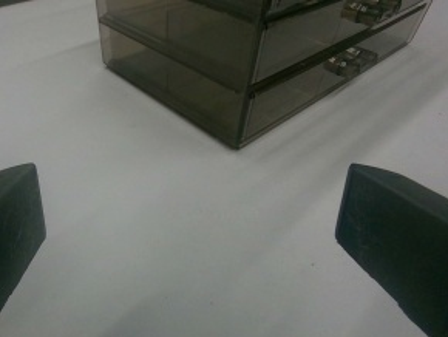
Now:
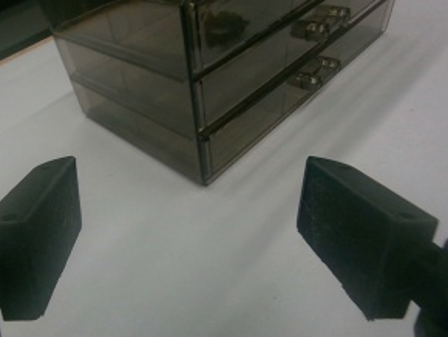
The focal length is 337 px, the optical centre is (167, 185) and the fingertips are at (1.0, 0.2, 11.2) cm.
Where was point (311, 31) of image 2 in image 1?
[362, 13]
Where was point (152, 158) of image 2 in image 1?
[176, 118]
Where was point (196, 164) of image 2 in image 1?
[235, 123]
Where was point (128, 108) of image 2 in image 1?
[167, 56]
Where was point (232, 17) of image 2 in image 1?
out of view
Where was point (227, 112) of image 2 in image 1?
[279, 71]
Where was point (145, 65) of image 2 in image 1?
[208, 2]
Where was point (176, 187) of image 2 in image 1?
[204, 148]
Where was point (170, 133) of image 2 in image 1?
[212, 85]
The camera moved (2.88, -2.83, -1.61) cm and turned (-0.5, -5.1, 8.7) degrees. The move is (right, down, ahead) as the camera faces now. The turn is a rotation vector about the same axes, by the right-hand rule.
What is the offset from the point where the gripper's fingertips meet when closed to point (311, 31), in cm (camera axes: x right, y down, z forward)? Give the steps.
Match in image 1: (362, 13)
Lens distortion: small
Without the rotation = (362, 13) rotated by (0.5, 5.1, -8.7) degrees = (374, -32)
Parallax in x = 374 - 311 = 63 px
Pixels from centre = 374 - 167 = 207 px
Depth = (focal length · move right - pixels from centre · move ahead) / parallax = (337 · 2.88 - 207 · (-1.61)) / 63 = (970.56 - (-333.27)) / 63 = 1303.83 / 63 = 20.7 cm
Right of the camera = (x - centre x) · depth / focal length = (311 - 167) · 20.7 / 337 = 8.8 cm
Down from the camera = (y - centre y) · depth / focal length = (31 - 185) · 20.7 / 337 = -9.5 cm
From the fingertips = (right, down, depth) - fingertips = (8.8, -9.5, 20.7) - (1.0, 0.2, 11.2) = (7.8, -9.7, 9.5) cm
Would closing now pinch that exact spot? no
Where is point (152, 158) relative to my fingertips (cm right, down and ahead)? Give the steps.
Match in image 1: (176, 118)
Lens distortion: small
Without the rotation = (176, 118) rotated by (0.5, 5.1, -8.7) degrees = (196, 112)
Parallax in y = 112 - 158 = -46 px
Pixels from centre = 112 - 185 = -73 px
Depth = (focal length · move down - pixels from centre · move ahead) / parallax = (337 · (-2.83) - (-73) · (-1.61)) / (-46) = (-953.71 - 117.53) / (-46) = -1071.24 / (-46) = 23.3 cm
Right of the camera = (x - centre x) · depth / focal length = (152 - 167) · 23.3 / 337 = -1.0 cm
Down from the camera = (y - centre y) · depth / focal length = (158 - 185) · 23.3 / 337 = -1.9 cm
From the fingertips = (right, down, depth) - fingertips = (-1.0, -1.9, 23.3) - (1.0, 0.2, 11.2) = (-2.0, -2.1, 12.1) cm
Would closing now pinch that exact spot? no
